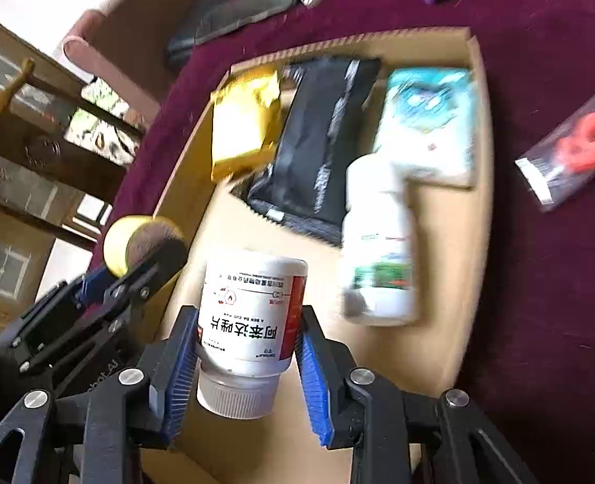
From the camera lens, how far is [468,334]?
107 millimetres

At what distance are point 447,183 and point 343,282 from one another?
78 millimetres

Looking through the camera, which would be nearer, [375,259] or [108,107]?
[375,259]

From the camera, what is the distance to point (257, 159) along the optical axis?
0.717ft

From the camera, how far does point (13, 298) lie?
2.03m

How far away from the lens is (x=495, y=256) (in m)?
0.14

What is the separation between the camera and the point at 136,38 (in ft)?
3.33

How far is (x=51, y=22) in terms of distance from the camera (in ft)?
5.52

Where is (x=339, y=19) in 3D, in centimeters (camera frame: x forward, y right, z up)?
(27.0, 5.1, 22.1)

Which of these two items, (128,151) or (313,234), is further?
(128,151)

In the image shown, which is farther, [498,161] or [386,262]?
[498,161]

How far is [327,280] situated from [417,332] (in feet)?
0.19

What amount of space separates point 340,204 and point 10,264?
310.4cm

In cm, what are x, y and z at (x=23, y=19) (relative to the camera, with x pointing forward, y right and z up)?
(155.5, -231.8, 201.9)

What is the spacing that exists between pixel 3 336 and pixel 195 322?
13.6 centimetres

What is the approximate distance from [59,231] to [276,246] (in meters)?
0.70

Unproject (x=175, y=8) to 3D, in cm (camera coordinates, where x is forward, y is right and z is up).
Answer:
(112.3, -51.0, 107.2)

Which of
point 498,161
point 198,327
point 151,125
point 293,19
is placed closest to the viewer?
point 198,327

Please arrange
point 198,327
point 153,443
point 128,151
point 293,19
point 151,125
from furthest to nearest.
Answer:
1. point 128,151
2. point 151,125
3. point 293,19
4. point 198,327
5. point 153,443

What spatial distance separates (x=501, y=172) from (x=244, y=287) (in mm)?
151

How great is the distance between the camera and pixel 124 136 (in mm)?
1443

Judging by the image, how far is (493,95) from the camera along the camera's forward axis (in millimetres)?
167

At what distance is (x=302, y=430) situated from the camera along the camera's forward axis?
0.15 metres
